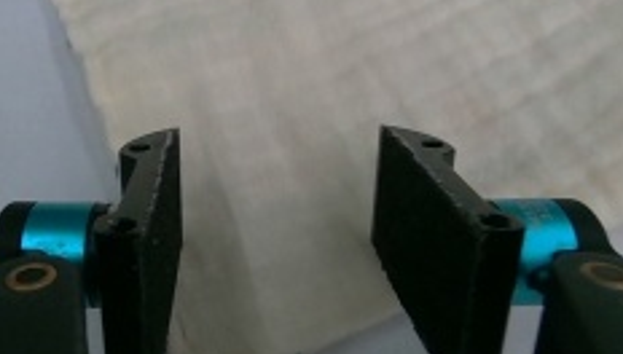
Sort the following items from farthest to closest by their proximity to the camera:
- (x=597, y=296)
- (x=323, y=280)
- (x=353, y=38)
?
(x=353, y=38)
(x=323, y=280)
(x=597, y=296)

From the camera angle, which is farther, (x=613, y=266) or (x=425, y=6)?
(x=425, y=6)

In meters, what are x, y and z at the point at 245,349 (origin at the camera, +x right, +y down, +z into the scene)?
(-0.012, 0.030, 0.101)

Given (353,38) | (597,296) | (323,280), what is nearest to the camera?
(597,296)

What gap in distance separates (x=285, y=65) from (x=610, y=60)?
0.07 meters

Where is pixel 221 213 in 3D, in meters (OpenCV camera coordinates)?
(-0.017, 0.007, 0.110)

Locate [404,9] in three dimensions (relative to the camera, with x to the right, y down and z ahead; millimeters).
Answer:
(20, -37, 131)

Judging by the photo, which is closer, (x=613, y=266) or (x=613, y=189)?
(x=613, y=266)

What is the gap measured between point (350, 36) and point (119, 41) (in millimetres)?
51

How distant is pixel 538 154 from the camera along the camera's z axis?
11.9cm

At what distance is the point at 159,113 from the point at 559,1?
89 millimetres

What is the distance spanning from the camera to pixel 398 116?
120 mm

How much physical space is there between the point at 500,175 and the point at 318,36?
0.05 m

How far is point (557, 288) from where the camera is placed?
7.0 centimetres

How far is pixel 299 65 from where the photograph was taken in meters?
0.12

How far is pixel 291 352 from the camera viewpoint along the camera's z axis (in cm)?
10.1

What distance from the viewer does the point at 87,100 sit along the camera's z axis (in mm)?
119

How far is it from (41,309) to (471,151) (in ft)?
0.28

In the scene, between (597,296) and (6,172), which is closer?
(597,296)

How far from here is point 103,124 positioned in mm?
117

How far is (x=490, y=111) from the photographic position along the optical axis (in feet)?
0.40

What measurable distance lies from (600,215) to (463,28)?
0.151ft

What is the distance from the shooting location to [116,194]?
0.10 m
